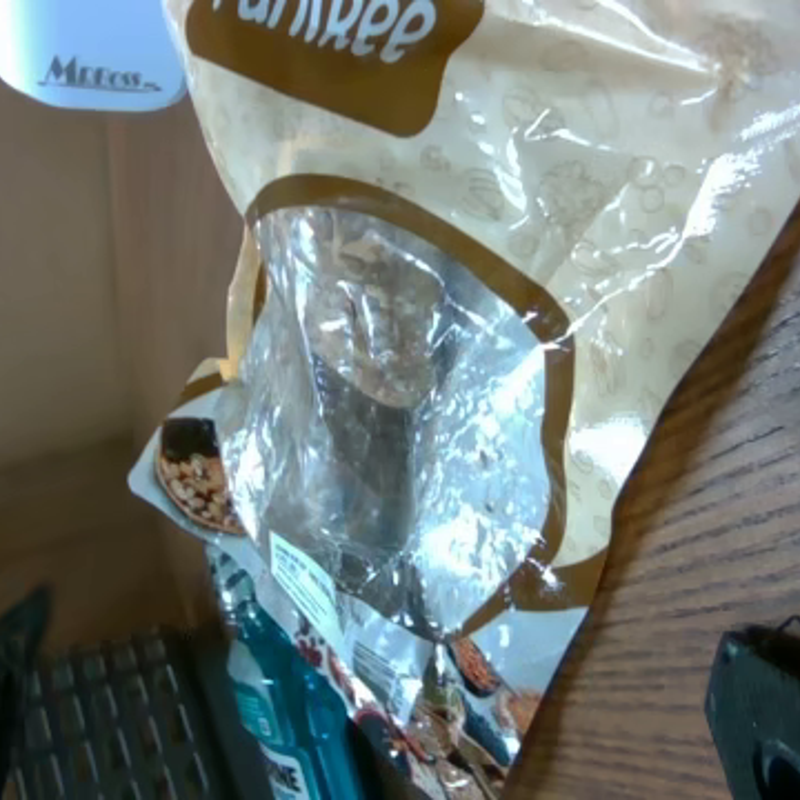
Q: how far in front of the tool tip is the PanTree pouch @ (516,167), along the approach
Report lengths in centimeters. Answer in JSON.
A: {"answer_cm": 2.8}
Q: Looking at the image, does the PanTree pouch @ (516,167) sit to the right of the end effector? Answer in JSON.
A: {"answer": true}
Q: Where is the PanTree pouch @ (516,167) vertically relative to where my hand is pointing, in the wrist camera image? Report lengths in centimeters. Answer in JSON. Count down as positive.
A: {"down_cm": -5.9}
